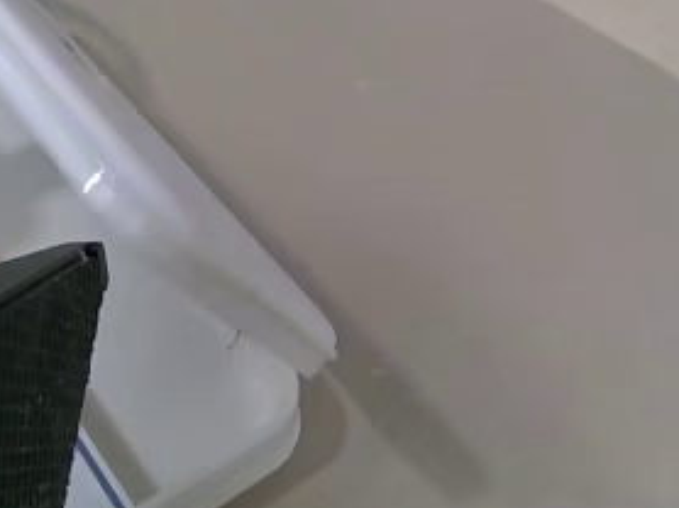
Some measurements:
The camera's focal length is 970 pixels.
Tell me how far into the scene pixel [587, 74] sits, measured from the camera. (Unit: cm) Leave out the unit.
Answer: 31.0
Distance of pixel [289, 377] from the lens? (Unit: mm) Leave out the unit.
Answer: 224
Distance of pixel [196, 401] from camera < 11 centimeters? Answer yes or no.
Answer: No.
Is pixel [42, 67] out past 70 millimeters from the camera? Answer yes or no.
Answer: Yes.
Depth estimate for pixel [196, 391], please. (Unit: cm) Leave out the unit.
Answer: 22.3
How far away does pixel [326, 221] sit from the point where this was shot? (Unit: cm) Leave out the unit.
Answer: 26.0
